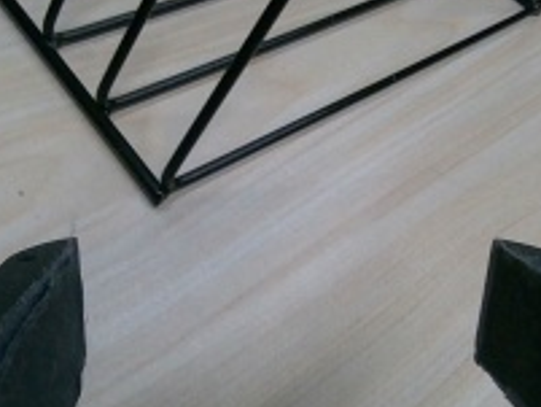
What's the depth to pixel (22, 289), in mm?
76 millimeters
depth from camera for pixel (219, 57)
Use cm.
20.0 centimeters
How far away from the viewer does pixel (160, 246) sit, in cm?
15.4 centimeters
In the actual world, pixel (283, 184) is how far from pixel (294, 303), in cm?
3.9 centimeters
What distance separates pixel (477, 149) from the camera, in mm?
204 millimeters
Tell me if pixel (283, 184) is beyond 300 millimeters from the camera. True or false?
false
